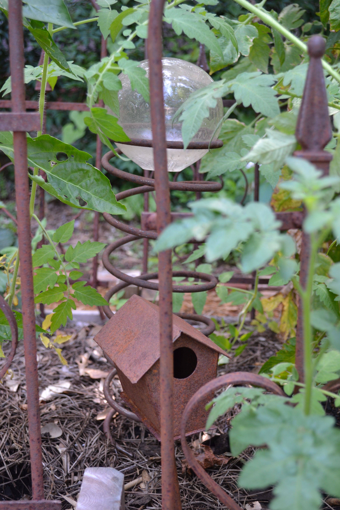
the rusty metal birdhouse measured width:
5.9 inches
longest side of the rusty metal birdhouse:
8.5 inches
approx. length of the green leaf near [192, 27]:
3.5 inches
